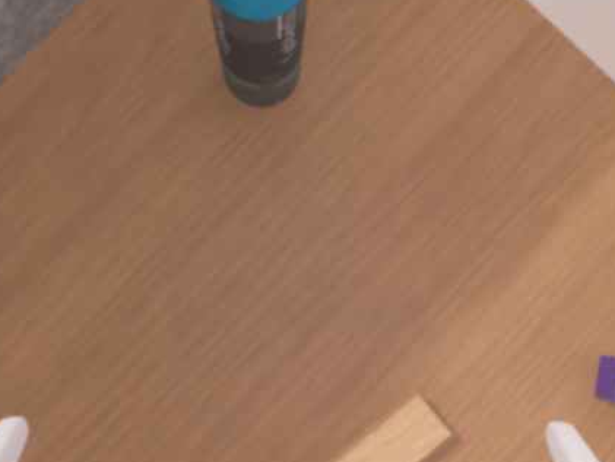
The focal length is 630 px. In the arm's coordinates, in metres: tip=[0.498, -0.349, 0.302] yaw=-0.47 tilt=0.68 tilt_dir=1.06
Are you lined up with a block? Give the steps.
Block: pixel (384, 452)
Going straight down, the gripper lands at: (276, 349)
Offset right in the image ≈ 0.070 m
Offset up in the image ≈ -0.065 m
Image right, in the arm's axes = (cos(yaw), sin(yaw)) = (cos(-0.47), sin(-0.47)) = (0.892, -0.453)
Image up, in the arm's axes = (-sin(yaw), cos(yaw)) = (0.453, 0.892)
Move = offset right × image right + offset up × image up = 0.070 × (0.892, -0.453) + (-0.065) × (0.453, 0.892) = (0.033, -0.090) m
Target = tip + move = (0.498, -0.349) + (0.033, -0.090) = (0.531, -0.439) m
Distance to move = √(0.033² + (-0.090)²) = 0.096 m
Lined up (within 0.02 m)? 0.096 ≥ 0.02, so no
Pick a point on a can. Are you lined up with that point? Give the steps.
Can: pixel (259, 6)
Going straight down, the gripper lands at: (276, 349)
Offset right in the image ≈ -0.010 m
Offset up in the image ≈ 0.171 m
Image right, in the arm's axes = (cos(yaw), sin(yaw)) = (cos(-0.47), sin(-0.47)) = (0.892, -0.453)
Image up, in the arm's axes = (-sin(yaw), cos(yaw)) = (0.453, 0.892)
Move = offset right × image right + offset up × image up = -0.010 × (0.892, -0.453) + 0.171 × (0.453, 0.892) = (0.069, 0.157) m
Target = tip + move = (0.498, -0.349) + (0.069, 0.157) = (0.567, -0.192) m
Distance to move = √(0.069² + 0.157²) = 0.171 m
Lined up (within 0.02 m)? 0.171 ≥ 0.02, so no
